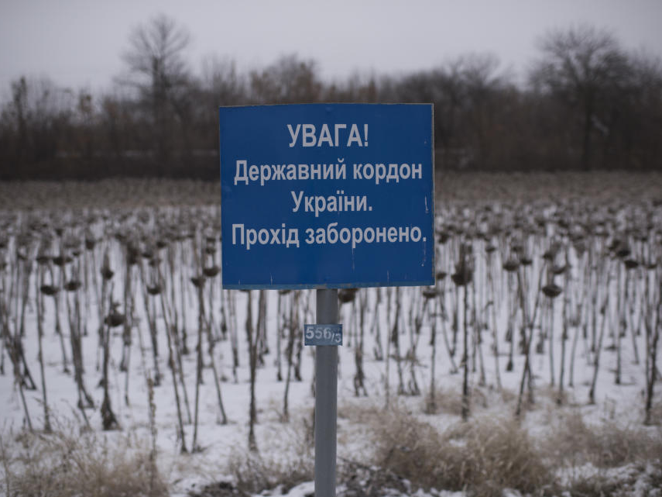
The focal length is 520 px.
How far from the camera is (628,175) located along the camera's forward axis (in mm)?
23381

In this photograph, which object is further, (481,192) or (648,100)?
(648,100)

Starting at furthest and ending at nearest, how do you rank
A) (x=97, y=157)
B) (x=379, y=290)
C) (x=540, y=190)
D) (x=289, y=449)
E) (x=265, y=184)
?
(x=97, y=157) > (x=540, y=190) > (x=379, y=290) > (x=289, y=449) > (x=265, y=184)

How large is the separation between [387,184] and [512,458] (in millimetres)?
2100

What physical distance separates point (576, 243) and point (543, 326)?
1.23 metres

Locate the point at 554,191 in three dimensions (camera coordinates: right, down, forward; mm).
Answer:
(7548, -1907, 17697)

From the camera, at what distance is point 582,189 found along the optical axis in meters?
18.2

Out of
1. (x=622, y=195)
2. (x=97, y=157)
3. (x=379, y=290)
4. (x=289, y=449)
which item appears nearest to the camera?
(x=289, y=449)

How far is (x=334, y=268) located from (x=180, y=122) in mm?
35240

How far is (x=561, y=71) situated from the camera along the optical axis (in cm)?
3624

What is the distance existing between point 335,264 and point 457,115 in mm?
44063

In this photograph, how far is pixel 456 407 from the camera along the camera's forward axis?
4.32 meters

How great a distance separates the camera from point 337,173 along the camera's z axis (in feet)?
6.78

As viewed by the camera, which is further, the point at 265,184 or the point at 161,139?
the point at 161,139

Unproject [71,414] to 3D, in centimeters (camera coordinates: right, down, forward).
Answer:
(-218, 139, 442)

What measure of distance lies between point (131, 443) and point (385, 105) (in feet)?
9.73

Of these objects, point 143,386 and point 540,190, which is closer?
point 143,386

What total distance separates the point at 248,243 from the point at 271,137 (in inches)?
16.7

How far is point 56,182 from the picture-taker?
25.0 m

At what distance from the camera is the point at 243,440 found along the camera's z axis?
3.92m

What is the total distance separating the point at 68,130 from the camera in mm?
33231

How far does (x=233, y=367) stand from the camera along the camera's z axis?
210 inches

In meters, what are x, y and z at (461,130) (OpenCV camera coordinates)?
(9.23, -8.35, 37.24)
